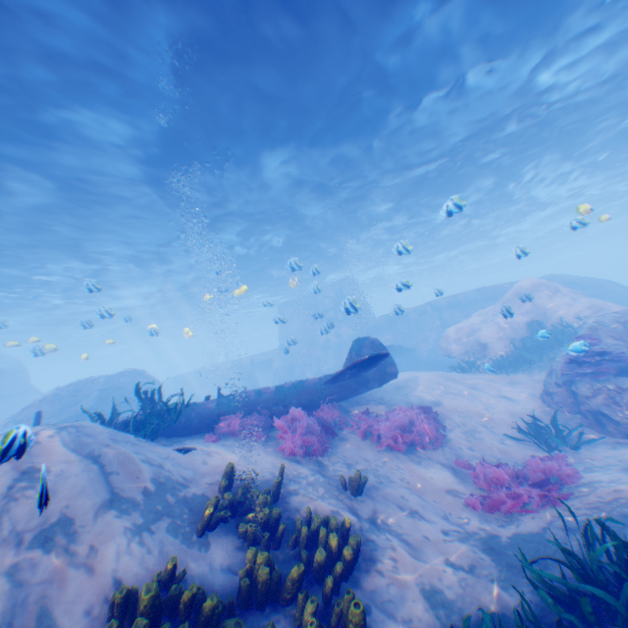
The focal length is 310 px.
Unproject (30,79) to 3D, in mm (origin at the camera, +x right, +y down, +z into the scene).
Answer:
(-7544, -6236, 8367)

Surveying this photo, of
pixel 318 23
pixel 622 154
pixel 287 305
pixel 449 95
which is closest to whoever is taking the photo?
pixel 318 23

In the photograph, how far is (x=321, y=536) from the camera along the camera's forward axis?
4.76 meters

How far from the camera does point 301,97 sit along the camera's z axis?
35.5ft

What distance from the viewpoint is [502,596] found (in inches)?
172

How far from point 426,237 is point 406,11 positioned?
73.1ft

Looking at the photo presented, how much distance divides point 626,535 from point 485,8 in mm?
12981

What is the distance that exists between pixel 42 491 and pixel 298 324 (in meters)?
29.8

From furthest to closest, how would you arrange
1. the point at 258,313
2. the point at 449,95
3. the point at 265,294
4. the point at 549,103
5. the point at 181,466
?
the point at 258,313 → the point at 265,294 → the point at 549,103 → the point at 449,95 → the point at 181,466

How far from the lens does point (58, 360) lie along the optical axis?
2032 inches

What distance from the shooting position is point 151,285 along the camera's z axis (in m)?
25.9

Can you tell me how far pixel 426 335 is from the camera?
2520 cm

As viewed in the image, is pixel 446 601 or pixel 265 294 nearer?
pixel 446 601

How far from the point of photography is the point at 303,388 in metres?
10.0

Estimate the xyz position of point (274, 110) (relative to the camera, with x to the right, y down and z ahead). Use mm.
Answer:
(-1404, -7194, 11094)

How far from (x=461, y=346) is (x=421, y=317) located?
7.73 metres

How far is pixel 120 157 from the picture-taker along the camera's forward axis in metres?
11.7

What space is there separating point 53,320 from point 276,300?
2346 centimetres

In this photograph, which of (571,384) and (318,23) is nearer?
(318,23)

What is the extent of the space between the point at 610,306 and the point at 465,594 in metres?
16.3

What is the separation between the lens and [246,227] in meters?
19.4

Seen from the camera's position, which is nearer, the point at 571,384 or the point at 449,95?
the point at 571,384

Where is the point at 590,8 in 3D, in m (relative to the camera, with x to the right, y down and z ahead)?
(8.67, -9.60, 9.86)
